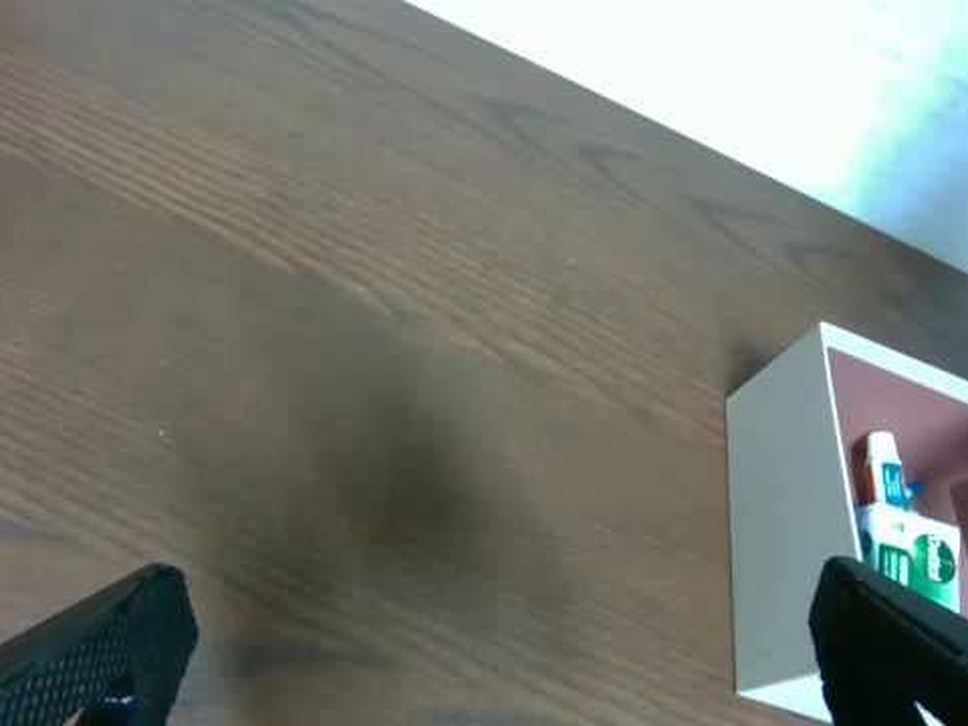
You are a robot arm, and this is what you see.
Q: Where does the green Dettol box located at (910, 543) sit laterally compared with the fingertips?
(A) left: 242 mm
(B) right: 242 mm
A: B
Q: Given the gripper's current pointing direction, how far ahead of the fingertips is the green Dettol box?
(A) 101 mm
(B) 47 mm
(C) 218 mm
A: C
